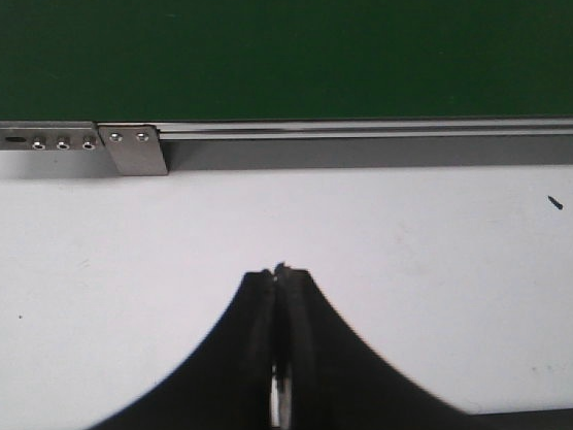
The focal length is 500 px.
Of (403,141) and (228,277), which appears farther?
(403,141)

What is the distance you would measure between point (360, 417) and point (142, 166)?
0.995ft

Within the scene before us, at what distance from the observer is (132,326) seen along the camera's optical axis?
321mm

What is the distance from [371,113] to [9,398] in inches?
10.79

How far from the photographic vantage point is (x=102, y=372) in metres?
0.311

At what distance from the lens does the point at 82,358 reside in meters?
0.313

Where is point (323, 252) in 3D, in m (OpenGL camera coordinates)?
(0.025, -0.025, -0.349)

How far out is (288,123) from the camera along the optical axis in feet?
0.994

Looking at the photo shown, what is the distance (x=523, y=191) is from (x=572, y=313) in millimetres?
89

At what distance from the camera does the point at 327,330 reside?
0.297 feet

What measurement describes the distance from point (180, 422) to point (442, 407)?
3.2cm

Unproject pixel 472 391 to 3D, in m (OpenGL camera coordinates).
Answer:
(0.115, -0.109, -0.326)

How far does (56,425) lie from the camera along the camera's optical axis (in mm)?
299

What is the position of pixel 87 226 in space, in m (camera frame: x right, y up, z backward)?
(-0.135, -0.008, -0.340)

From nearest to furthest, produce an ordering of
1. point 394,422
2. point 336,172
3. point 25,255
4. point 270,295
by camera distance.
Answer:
point 394,422
point 270,295
point 25,255
point 336,172

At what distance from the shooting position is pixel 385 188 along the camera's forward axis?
369mm

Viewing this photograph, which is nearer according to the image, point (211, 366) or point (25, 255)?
point (211, 366)

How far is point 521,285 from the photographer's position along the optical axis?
13.85 inches

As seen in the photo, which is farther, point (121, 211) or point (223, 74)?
point (121, 211)

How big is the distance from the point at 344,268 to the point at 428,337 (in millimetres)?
68

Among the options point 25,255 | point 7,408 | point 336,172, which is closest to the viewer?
point 7,408

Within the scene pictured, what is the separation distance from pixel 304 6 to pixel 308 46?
33mm

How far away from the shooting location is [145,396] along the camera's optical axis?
6.9 cm
